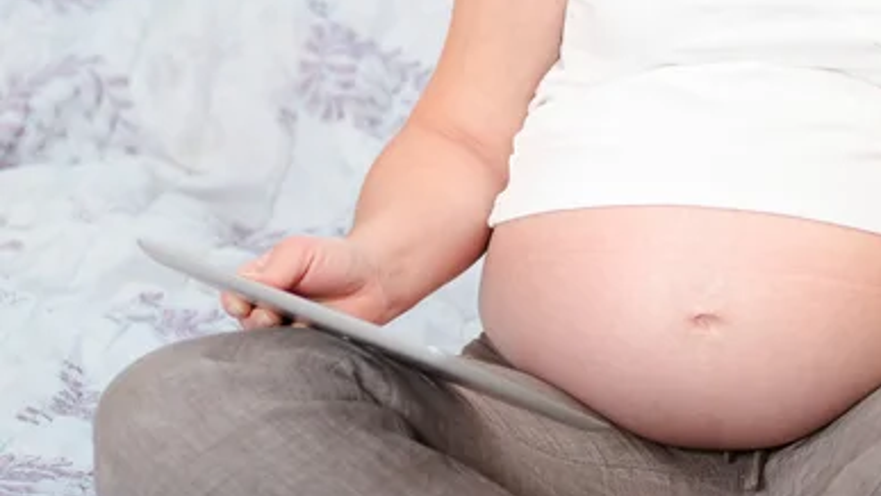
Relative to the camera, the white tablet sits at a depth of 143 cm.
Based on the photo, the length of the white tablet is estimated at 25 cm.
